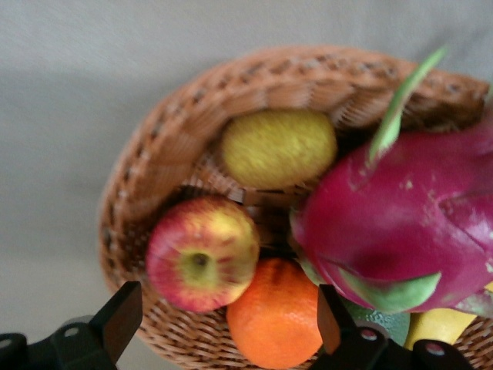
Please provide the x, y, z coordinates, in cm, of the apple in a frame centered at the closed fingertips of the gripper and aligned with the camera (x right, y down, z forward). -1.5, -3.0, 0.5
